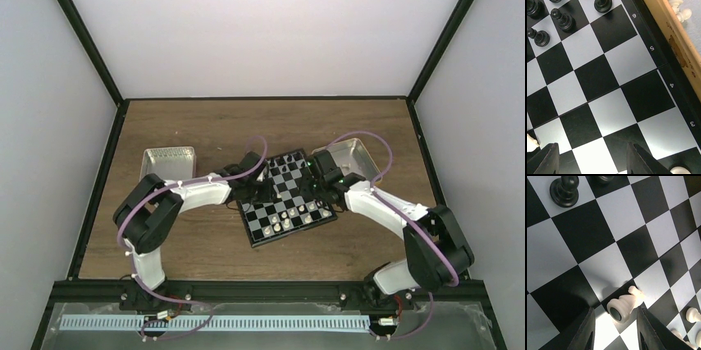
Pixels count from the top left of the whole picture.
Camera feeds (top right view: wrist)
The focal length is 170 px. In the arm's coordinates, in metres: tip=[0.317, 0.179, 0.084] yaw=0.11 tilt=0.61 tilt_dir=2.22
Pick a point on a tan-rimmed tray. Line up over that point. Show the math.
Tan-rimmed tray: pixel (679, 52)
Where the gripper would land: (613, 137)
Offset right in the picture: about 0.050 m
Offset up in the picture: about 0.064 m
Picture right, in the arm's axes = (cos(yaw), sin(yaw)) = (cos(0.11), sin(0.11)) = (0.994, 0.110)
Picture up, in the arm's axes = (-sin(yaw), cos(yaw)) = (-0.110, 0.994)
Move = offset right * picture right + offset up * picture up = 0.050 * (0.994, 0.110) + 0.064 * (-0.110, 0.994) = (0.043, 0.069) m
New position = tip + move = (0.317, 0.179) + (0.043, 0.069) = (0.360, 0.248) m
Distance to move = sqrt(0.043^2 + 0.069^2) = 0.081 m
Lined up to begin with (within 0.02 m)? 0.081 >= 0.02, so no
